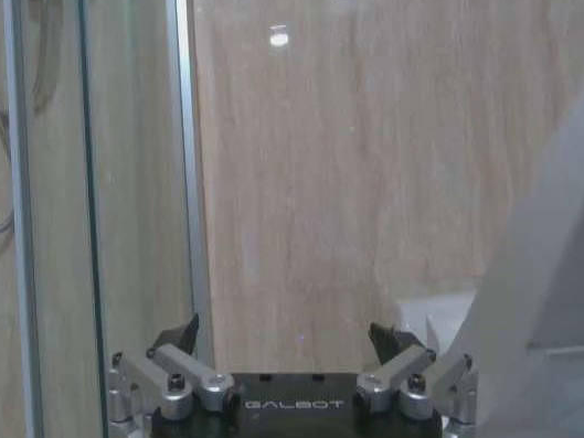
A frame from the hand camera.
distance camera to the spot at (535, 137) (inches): 28
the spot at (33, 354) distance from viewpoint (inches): 11
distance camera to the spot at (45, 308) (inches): 12
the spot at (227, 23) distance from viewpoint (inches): 29
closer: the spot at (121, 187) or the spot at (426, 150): spot at (121, 187)
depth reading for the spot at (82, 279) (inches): 13
